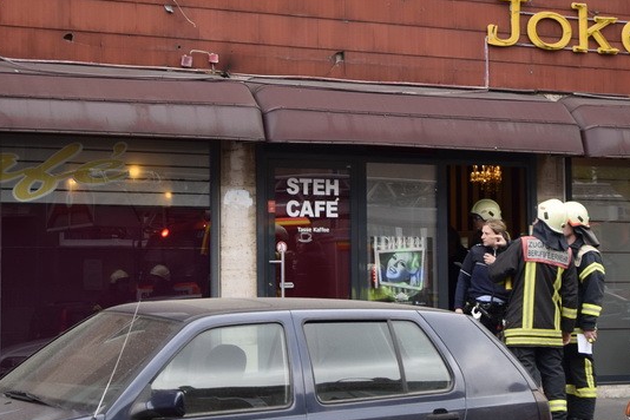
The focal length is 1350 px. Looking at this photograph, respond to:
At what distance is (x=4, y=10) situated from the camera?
37.3 feet

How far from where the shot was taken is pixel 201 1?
12.2 m

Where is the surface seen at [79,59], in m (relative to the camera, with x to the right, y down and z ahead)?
(-2.05, -1.31, 11.68)

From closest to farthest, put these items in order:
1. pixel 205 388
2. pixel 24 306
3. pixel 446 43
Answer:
1. pixel 205 388
2. pixel 24 306
3. pixel 446 43

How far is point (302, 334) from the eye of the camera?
7.12 m

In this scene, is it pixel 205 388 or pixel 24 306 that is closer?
pixel 205 388

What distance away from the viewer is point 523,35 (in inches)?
546

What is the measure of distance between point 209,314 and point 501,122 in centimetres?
665

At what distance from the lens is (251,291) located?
1237cm

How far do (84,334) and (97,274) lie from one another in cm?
434

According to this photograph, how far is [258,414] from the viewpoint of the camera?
6.83m

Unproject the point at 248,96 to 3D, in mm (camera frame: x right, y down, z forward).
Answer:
(-590, -1007, 11897)

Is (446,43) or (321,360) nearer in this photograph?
(321,360)

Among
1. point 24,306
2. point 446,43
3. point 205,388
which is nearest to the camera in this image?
point 205,388

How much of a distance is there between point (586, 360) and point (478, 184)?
298 cm

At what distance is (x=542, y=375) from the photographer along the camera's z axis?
441 inches

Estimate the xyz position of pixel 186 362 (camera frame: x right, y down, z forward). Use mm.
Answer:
(-638, 760, 6770)

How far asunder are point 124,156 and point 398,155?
2827 mm

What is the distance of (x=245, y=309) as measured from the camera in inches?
280

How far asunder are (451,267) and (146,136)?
3.95 meters

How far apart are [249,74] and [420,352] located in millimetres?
5506

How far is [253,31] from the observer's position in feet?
40.9

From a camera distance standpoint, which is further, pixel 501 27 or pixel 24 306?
pixel 501 27
